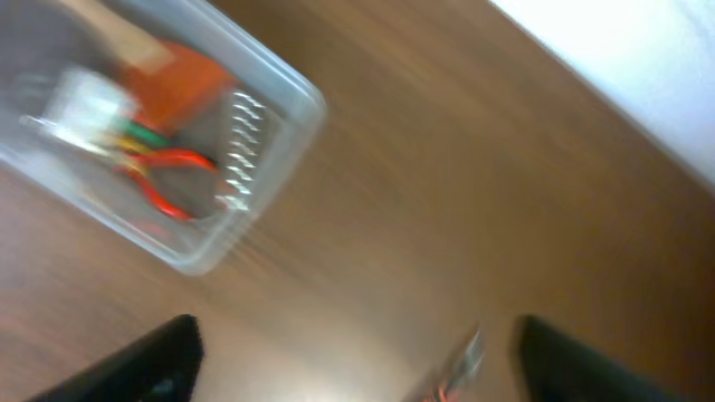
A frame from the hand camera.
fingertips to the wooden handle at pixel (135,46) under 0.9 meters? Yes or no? Yes.
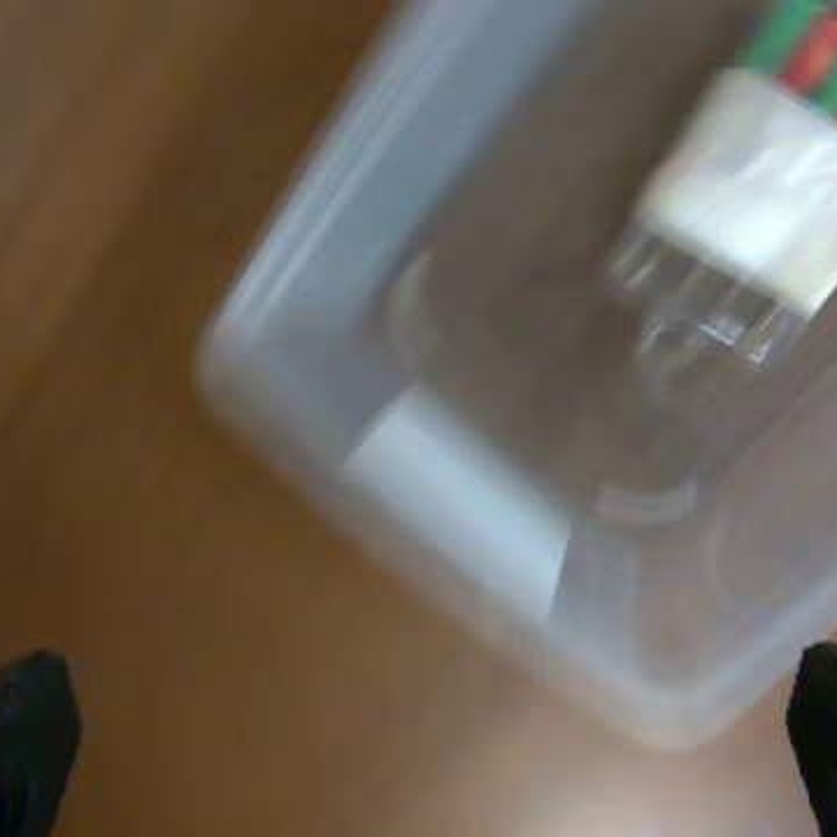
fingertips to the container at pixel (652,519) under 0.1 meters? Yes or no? No.
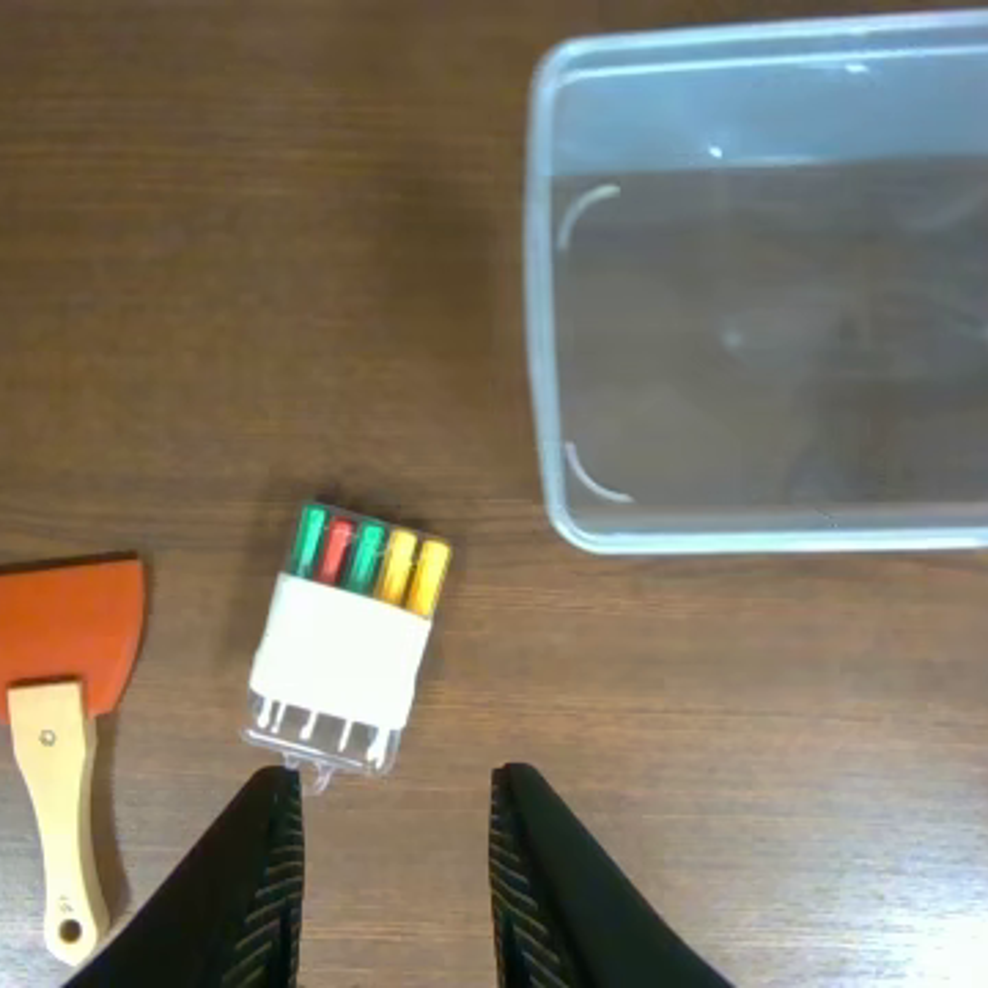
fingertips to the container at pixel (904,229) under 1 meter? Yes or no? Yes.
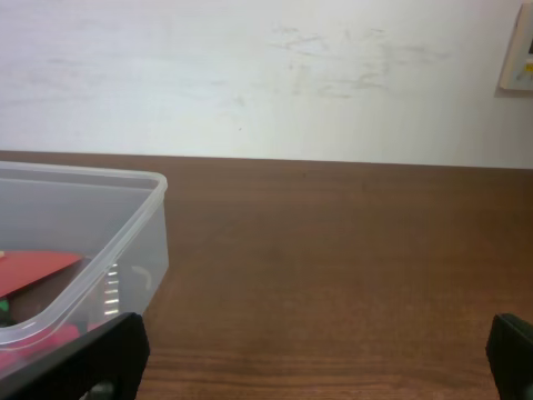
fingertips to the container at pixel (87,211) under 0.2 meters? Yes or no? No.
